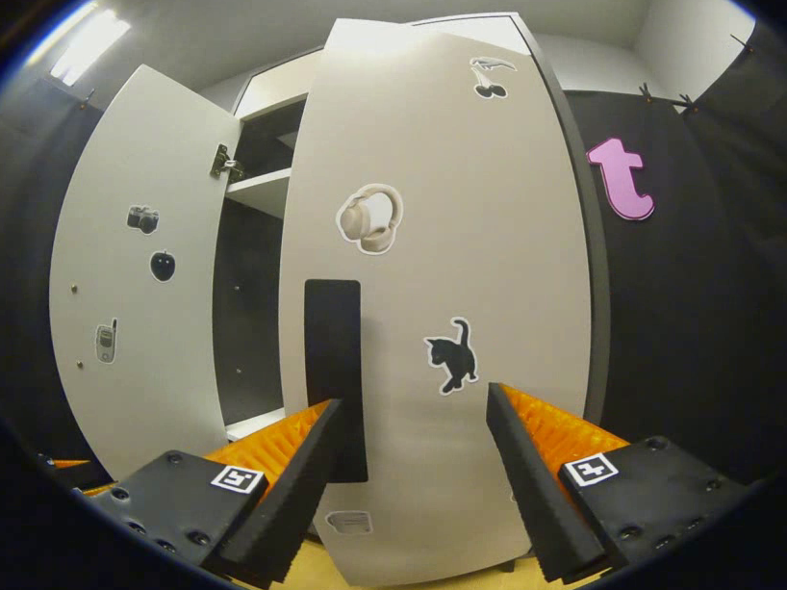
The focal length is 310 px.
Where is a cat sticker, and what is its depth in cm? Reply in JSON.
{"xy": [452, 355], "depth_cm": 21.6}
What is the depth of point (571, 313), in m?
0.22
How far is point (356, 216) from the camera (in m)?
0.23
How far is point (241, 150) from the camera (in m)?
0.41
